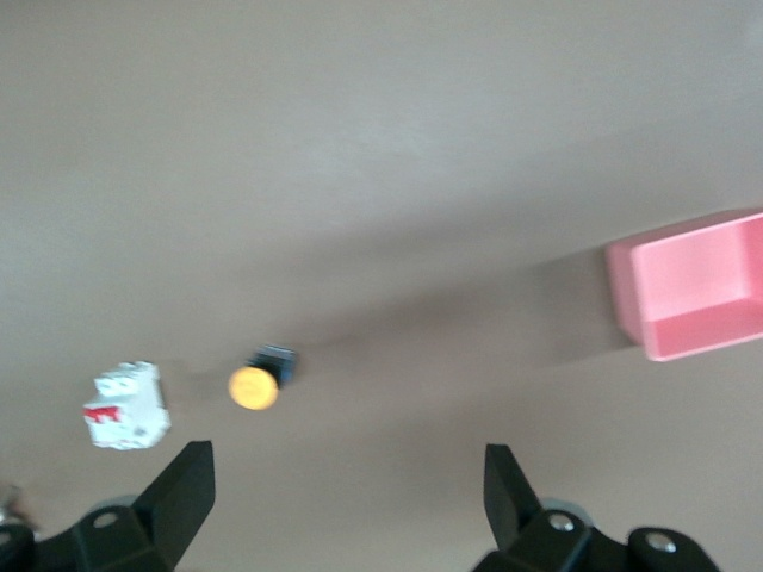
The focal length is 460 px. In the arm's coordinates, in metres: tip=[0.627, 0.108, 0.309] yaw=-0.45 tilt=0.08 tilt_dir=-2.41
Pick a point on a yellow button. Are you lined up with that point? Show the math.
Yellow button: pixel (253, 387)
Going straight down, the gripper lands at: (379, 289)
Error right in the image ≈ -0.109 m
Error up in the image ≈ -0.073 m
Image right, in the arm's axes = (cos(yaw), sin(yaw)) = (cos(-0.45), sin(-0.45)) = (0.900, -0.435)
Image up, in the arm's axes = (-sin(yaw), cos(yaw)) = (0.435, 0.900)
Move = error right * image right + error up * image up = -0.109 * (0.900, -0.435) + (-0.073) * (0.435, 0.900) = (-0.130, -0.018) m
Target = tip + move = (0.627, 0.108) + (-0.130, -0.018) = (0.497, 0.090) m
Length of the move = sqrt((-0.130)^2 + (-0.018)^2) = 0.131 m
Lined up (within 0.02 m)? 0.131 >= 0.02, so no
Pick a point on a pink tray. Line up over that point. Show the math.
Pink tray: pixel (687, 279)
Going straight down, the gripper lands at: (379, 289)
Error right in the image ≈ 0.311 m
Error up in the image ≈ 0.008 m
Image right, in the arm's axes = (cos(yaw), sin(yaw)) = (cos(-0.45), sin(-0.45)) = (0.900, -0.435)
Image up, in the arm's axes = (-sin(yaw), cos(yaw)) = (0.435, 0.900)
Move = error right * image right + error up * image up = 0.311 * (0.900, -0.435) + 0.008 * (0.435, 0.900) = (0.283, -0.128) m
Target = tip + move = (0.627, 0.108) + (0.283, -0.128) = (0.910, -0.020) m
Length of the move = sqrt(0.283^2 + (-0.128)^2) = 0.311 m
Already lined up (within 0.02 m)? 0.311 >= 0.02, so no
